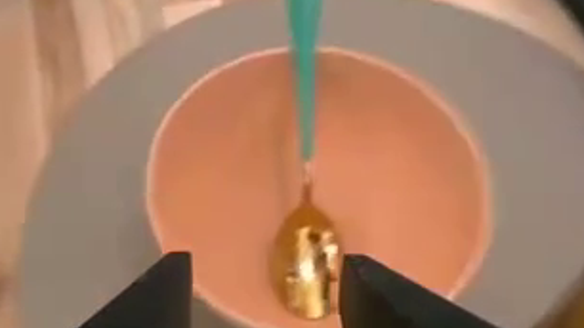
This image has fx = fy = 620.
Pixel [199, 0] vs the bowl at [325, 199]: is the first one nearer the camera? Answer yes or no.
no
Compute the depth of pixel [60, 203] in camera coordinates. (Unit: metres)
around 0.332 metres
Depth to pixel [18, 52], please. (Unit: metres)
around 0.392 metres
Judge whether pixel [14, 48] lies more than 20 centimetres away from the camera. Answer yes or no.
yes
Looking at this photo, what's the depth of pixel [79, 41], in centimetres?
around 40.1 centimetres
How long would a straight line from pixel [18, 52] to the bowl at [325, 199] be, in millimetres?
around 226 millimetres
